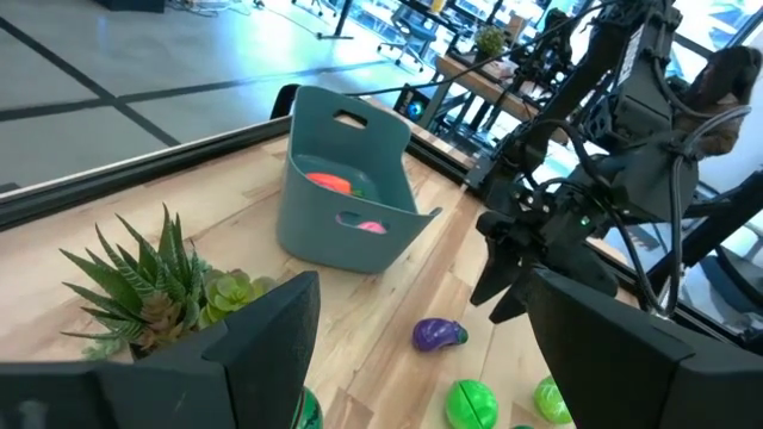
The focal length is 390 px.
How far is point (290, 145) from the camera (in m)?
0.415
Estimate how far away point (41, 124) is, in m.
1.647
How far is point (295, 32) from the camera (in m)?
4.291
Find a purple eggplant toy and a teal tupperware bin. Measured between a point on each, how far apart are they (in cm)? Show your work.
Purple eggplant toy: pixel (440, 336), depth ≈ 42.7 cm
Teal tupperware bin: pixel (340, 227), depth ≈ 42.0 cm
Offset across the image ≈ 16.4 cm
Depth offset = 42.7 − 42.0 = 0.7 cm
Distance = √(offset across the image² + depth offset²) = √(16.4² + 0.7²) = 16.4 cm
